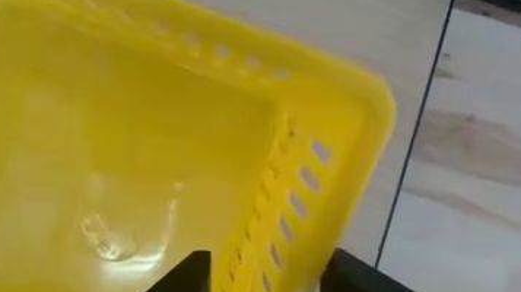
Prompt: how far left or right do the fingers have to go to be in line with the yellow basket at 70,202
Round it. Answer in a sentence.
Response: I need to move sideways to line up with the yellow basket at 70,202, and the move is 7 cm to the left.

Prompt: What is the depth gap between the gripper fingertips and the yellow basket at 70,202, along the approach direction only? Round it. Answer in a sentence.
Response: Ignoring sideways offset, the yellow basket at 70,202 is ahead of the fingertips along the gripper's axis by 8 cm.

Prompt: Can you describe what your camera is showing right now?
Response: A yellow plastic basket with slots along its sides fills much of the view, and its inside looks empty. It rests on a pale floor with a dark line running across it. The dark tips of my gripper show at the bottom edge, near the side of the basket.

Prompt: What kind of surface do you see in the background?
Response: A pale, tile-like floor.

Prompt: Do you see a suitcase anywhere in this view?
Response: No, there is no suitcase in view.

